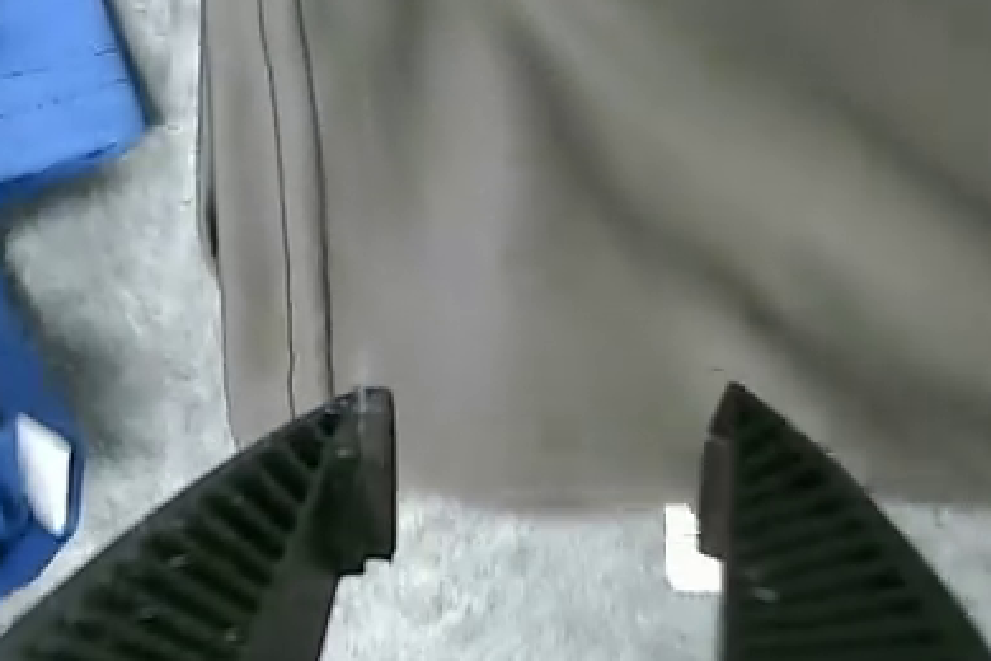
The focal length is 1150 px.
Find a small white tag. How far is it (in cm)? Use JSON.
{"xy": [44, 451], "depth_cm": 19.3}
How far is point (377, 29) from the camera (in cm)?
19.8
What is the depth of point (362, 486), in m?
0.12
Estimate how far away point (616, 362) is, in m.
0.21
